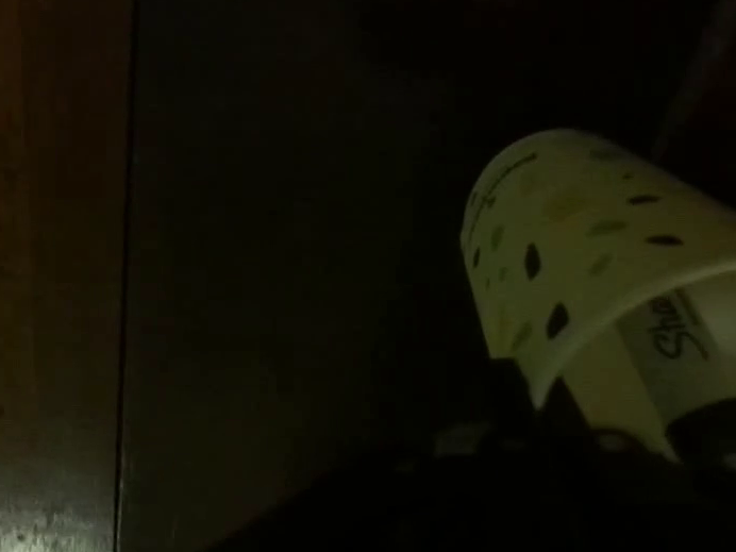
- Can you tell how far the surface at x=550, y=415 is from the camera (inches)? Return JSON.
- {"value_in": 6}
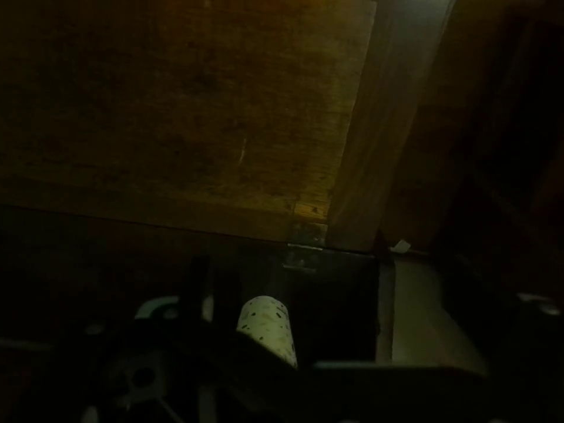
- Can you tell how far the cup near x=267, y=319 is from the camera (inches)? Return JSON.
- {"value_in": 19}
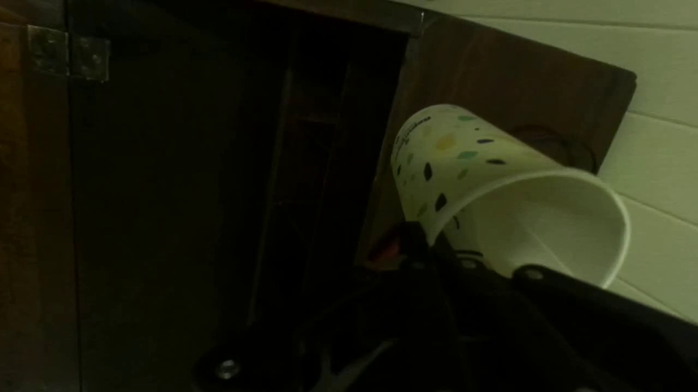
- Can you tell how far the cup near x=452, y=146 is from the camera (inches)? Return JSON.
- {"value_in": 7}
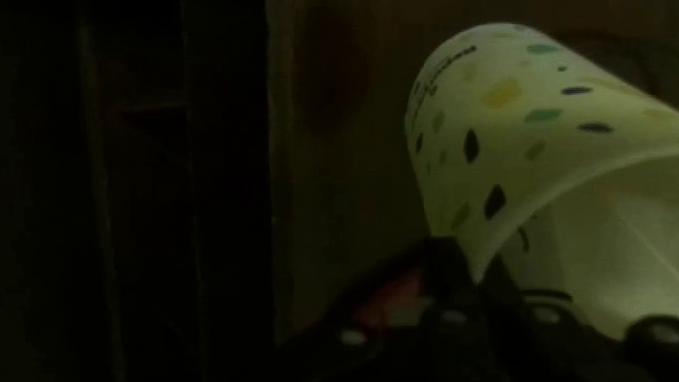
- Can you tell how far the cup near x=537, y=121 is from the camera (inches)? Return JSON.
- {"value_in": 6}
